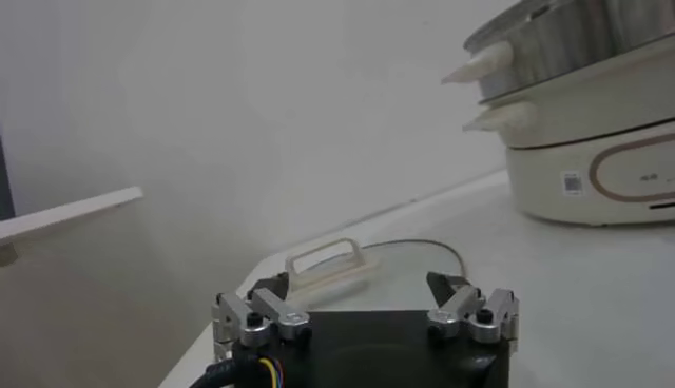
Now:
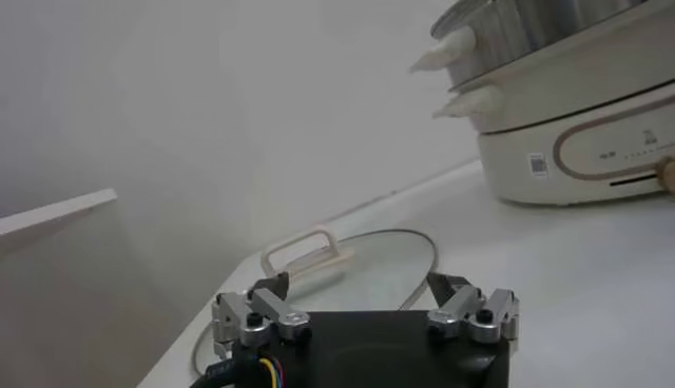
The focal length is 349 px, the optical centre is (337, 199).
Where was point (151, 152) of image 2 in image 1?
[174, 152]
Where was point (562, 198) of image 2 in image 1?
[596, 218]
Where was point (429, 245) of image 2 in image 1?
[455, 258]
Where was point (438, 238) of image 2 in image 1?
[463, 251]
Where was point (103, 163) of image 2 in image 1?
[128, 162]
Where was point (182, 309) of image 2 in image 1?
[198, 308]
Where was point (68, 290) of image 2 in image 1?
[88, 284]
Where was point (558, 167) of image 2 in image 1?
[594, 186]
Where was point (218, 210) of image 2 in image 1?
[238, 212]
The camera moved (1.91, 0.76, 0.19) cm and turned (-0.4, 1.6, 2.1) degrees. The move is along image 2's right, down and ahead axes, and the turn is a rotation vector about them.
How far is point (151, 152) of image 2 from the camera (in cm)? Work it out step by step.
Same point in image 1: (174, 152)
Lens distortion: small
Without the rotation = (174, 152) rotated by (0.4, -1.6, -2.1) degrees = (160, 155)
Parallax in x = 160 − 151 = 9 px, too small to triangulate
Estimated depth ≈ 70.9 cm
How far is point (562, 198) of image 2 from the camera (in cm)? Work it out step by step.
Same point in image 1: (596, 218)
Lens distortion: small
Without the rotation = (596, 218) rotated by (0.4, -1.6, -2.1) degrees = (582, 206)
Parallax in x = 582 − 562 = 20 px
Pixels from centre = 582 − 337 = 245 px
Depth = (focal length × move right − pixels from centre × move ahead) / parallax = (349 × 1.91 − 245 × 0.19) / 20 = (666.59 − 46.55) / 20 = 620.04 / 20 = 31.0 cm
